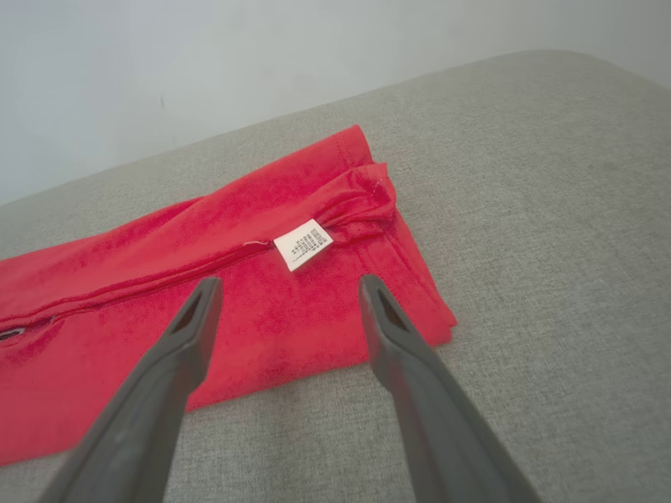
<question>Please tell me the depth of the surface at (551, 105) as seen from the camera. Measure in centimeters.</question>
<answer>24.4 centimeters.</answer>
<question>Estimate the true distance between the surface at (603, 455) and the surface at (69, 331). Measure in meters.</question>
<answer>0.230 meters.</answer>
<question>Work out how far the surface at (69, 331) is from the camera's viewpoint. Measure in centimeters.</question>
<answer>16.5 centimeters.</answer>
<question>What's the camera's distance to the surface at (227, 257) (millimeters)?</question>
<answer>175 millimeters.</answer>
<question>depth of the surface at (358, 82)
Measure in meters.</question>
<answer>0.534 meters.</answer>
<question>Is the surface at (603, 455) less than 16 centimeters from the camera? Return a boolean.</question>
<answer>True</answer>
